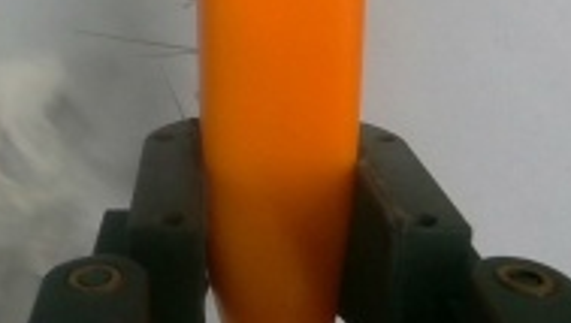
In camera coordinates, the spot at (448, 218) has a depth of 0.080 metres.
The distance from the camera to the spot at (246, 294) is 0.093 metres.
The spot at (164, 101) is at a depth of 0.197 metres.
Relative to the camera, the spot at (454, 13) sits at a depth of 0.223 metres.
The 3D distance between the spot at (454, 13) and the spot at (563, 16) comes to 0.040 metres.
